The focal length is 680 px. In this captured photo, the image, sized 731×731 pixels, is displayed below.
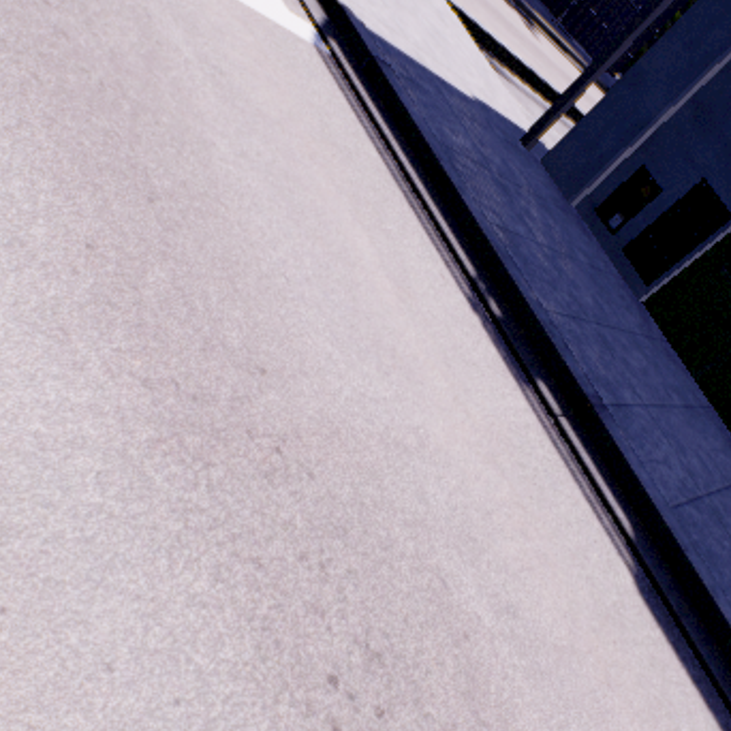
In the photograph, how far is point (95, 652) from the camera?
2.54m

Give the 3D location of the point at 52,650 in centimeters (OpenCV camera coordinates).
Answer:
(-109, 102, 246)

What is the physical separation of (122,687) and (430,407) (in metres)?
3.10

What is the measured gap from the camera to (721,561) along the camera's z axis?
6353 mm

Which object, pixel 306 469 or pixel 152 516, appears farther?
pixel 306 469

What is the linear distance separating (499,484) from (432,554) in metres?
1.21

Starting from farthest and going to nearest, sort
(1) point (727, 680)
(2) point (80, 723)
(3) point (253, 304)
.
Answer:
(1) point (727, 680)
(3) point (253, 304)
(2) point (80, 723)

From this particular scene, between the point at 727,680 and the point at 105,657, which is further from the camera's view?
the point at 727,680

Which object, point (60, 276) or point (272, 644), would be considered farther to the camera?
point (60, 276)

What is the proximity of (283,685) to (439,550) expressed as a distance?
151 centimetres

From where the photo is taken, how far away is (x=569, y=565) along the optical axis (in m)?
4.98

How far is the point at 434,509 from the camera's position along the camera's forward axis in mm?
4361

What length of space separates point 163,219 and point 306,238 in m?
1.27

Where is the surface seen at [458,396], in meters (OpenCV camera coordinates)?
(0.77, 0.27, 5.52)

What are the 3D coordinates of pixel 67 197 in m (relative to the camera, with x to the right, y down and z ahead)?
(-1.56, -0.85, 4.11)

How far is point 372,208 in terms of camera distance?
6.73m

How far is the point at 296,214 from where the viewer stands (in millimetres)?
5671

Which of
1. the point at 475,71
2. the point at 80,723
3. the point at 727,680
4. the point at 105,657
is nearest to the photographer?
the point at 80,723

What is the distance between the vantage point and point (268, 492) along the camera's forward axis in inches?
141

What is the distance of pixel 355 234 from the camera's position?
615cm

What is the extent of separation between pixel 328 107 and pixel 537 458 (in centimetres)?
423

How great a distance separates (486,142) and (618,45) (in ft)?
8.91

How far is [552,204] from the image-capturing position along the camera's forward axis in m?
10.7
